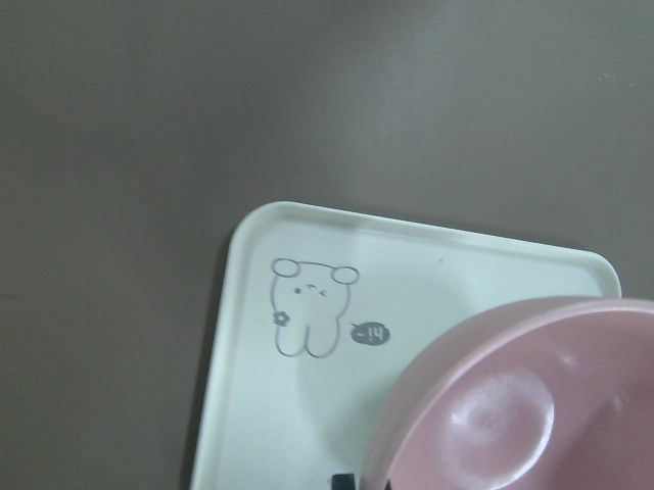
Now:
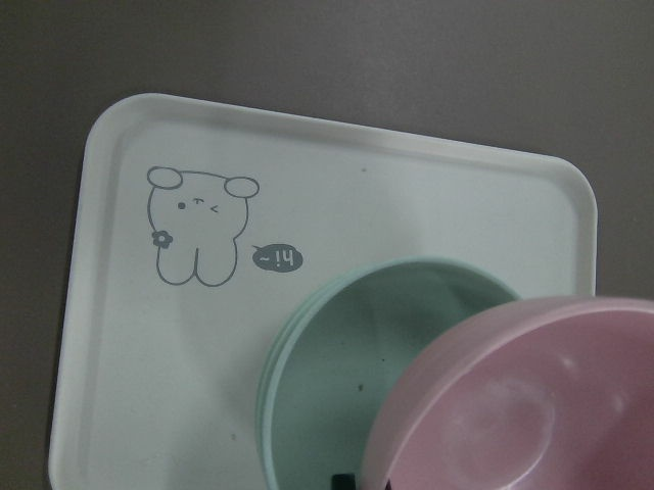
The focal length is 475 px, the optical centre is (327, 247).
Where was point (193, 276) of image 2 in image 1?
[304, 349]
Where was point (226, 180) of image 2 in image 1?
[333, 269]
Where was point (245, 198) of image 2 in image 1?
[347, 284]
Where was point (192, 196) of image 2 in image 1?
[306, 283]
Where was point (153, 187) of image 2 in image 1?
[276, 275]
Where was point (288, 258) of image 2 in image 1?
[379, 334]
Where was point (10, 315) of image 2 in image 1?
[161, 381]
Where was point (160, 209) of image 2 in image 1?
[281, 294]
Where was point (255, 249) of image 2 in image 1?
[353, 326]
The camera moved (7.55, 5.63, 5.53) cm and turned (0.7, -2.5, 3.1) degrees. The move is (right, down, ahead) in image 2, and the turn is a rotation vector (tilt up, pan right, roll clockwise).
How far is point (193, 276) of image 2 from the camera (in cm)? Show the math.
Same point in image 1: (304, 349)
Lens distortion: small
Corrected for the turn = (304, 349) rotated by (-0.7, 2.5, -3.1) degrees = (330, 356)
Parallax in x = 330 - 193 = 137 px
Pixels from centre = 330 - 327 = 3 px
Depth = (focal length × move right - pixels from centre × move ahead) / parallax = (475 × 7.55 - 3 × 5.53) / 137 = (3586.25 - 16.59) / 137 = 3569.66 / 137 = 26.1 cm
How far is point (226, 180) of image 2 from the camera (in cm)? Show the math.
Same point in image 1: (333, 269)
Lens distortion: small
Corrected for the turn = (333, 269) rotated by (-0.7, 2.5, -3.1) degrees = (355, 274)
Parallax in x = 355 - 226 = 129 px
Pixels from centre = 355 - 327 = 28 px
Depth = (focal length × move right - pixels from centre × move ahead) / parallax = (475 × 7.55 - 28 × 5.53) / 129 = (3586.25 - 154.84) / 129 = 3431.41 / 129 = 26.6 cm
